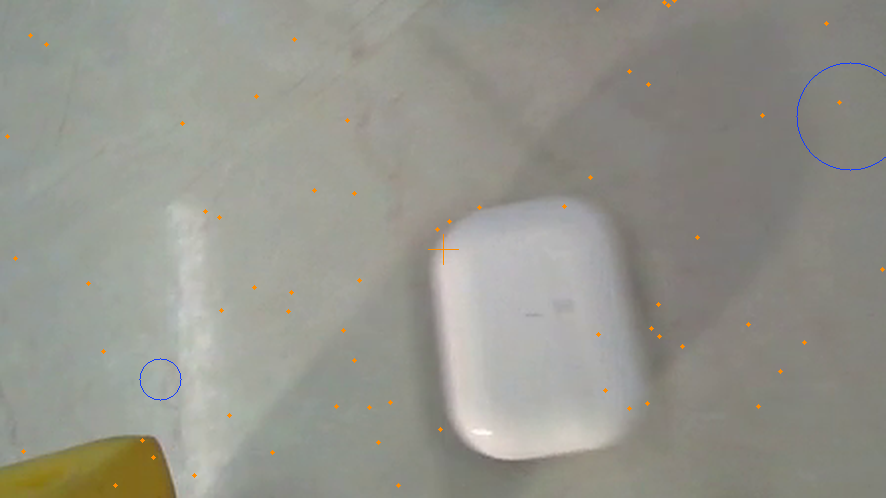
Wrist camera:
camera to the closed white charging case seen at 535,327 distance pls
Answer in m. 0.180
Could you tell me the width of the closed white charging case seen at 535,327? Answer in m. 0.047
